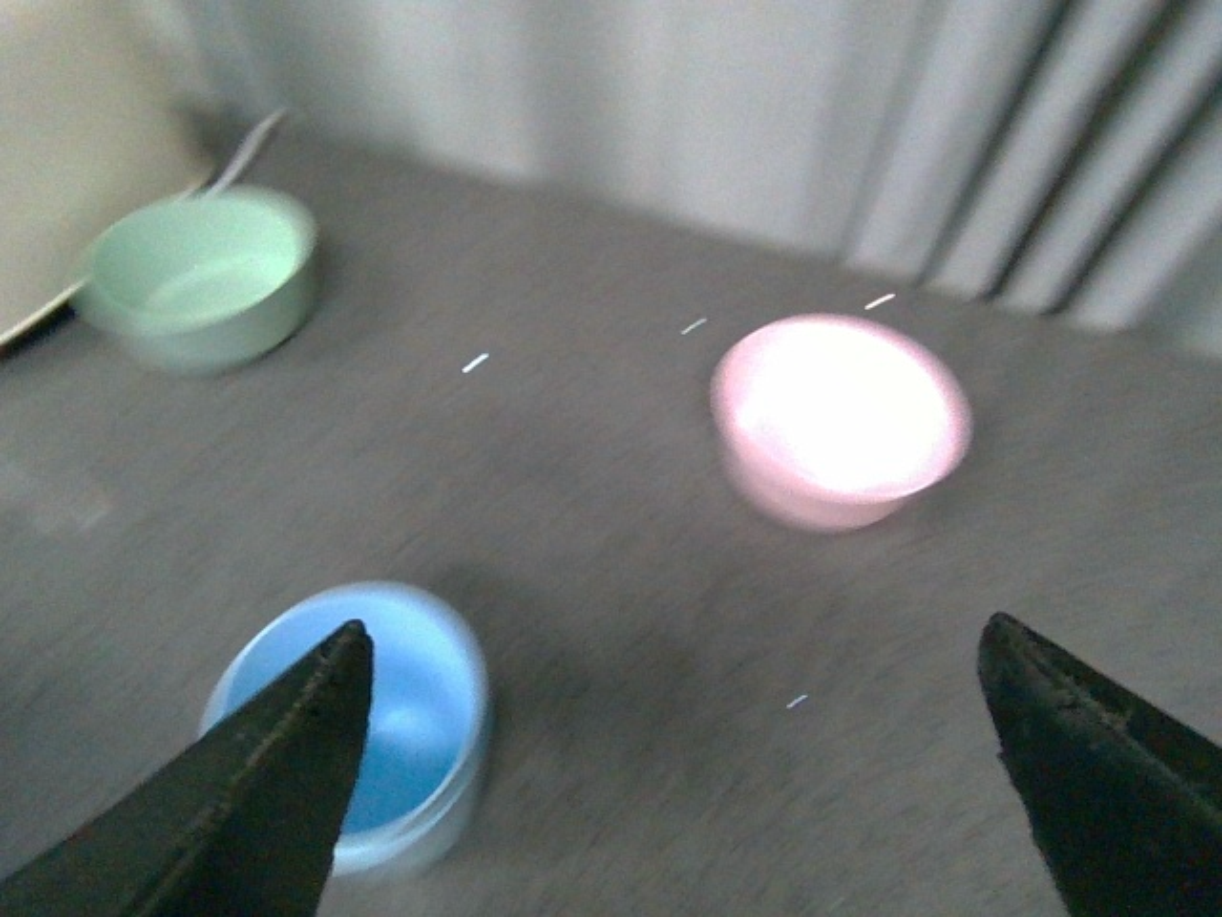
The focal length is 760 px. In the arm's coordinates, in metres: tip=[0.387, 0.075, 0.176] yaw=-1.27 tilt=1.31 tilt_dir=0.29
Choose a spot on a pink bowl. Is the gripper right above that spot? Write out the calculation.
Pink bowl: at (842, 419)
Going straight down, the gripper lands: below the picture
Gap right in the picture: about 0.129 m
Gap up in the picture: about 0.266 m
Picture right, in the arm's axes = (cos(yaw), sin(yaw)) = (cos(-1.27), sin(-1.27)) = (0.296, -0.955)
Picture up, in the arm's axes = (-sin(yaw), cos(yaw)) = (0.955, 0.296)
Move = gap right * picture right + gap up * picture up = 0.129 * (0.296, -0.955) + 0.266 * (0.955, 0.296) = (0.292, -0.044) m
Goal = tip + move = (0.387, 0.075) + (0.292, -0.044) = (0.679, 0.031) m
Distance to move = sqrt(0.292^2 + (-0.044)^2) = 0.295 m
Lined up (within 0.02 m)? 0.295 >= 0.02, so no
